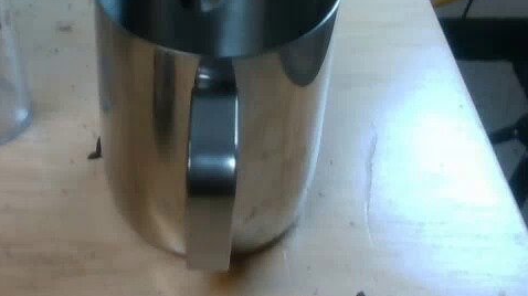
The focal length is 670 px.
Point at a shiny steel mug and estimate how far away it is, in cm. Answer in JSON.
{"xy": [214, 38], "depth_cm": 25.1}
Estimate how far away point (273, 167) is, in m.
0.215
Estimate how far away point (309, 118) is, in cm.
21.1
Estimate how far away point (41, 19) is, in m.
0.333
